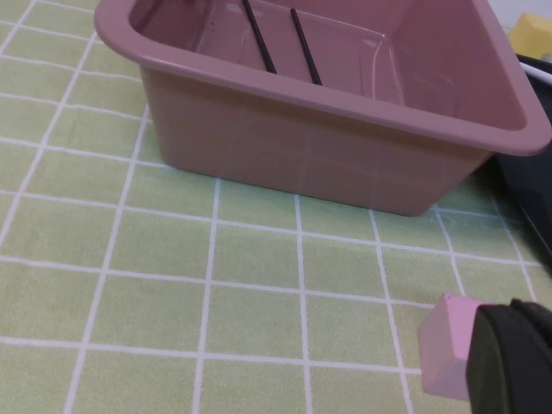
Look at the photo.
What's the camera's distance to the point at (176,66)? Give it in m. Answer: ~0.219 m
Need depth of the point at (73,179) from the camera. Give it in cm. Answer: ~28.1 cm
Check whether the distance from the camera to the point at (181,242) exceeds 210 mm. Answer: Yes
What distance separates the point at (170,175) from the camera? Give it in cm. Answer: ~30.0 cm
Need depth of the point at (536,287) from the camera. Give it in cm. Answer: ~30.6 cm
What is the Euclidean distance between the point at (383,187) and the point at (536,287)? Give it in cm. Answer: ~11.3 cm
